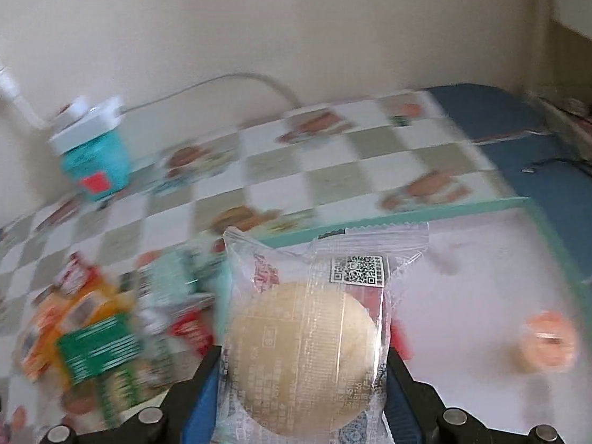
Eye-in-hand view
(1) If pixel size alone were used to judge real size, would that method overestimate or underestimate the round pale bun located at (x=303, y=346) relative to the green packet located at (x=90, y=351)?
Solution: Overestimate.
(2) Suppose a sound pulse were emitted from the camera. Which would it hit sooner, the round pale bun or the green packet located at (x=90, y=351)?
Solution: The round pale bun.
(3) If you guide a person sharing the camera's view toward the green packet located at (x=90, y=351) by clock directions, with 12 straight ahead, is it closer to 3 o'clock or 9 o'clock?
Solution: 9 o'clock.
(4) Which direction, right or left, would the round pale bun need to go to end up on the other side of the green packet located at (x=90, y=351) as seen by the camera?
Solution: Left.
